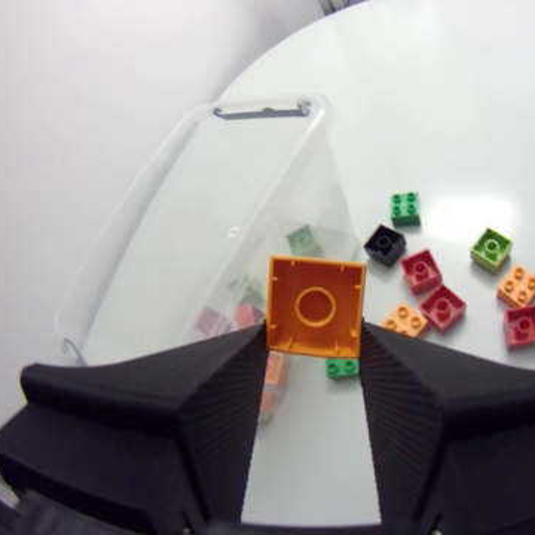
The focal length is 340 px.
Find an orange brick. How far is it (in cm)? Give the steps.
Position in the image: (314, 306)
Edge pixels: (310, 355), (318, 259)
Size in pixels = sqrt((318 - 310)^2 + (355 - 259)^2) = 96 px
Real size ≈ 3.1 cm
Distance from the camera = focal length * real size / size in pixels = 340 * 3.1 / 96 = 11.0 cm
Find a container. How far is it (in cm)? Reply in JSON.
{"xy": [168, 208], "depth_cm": 33.2}
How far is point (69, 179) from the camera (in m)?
0.474
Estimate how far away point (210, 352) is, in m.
0.069
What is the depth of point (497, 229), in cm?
31.2
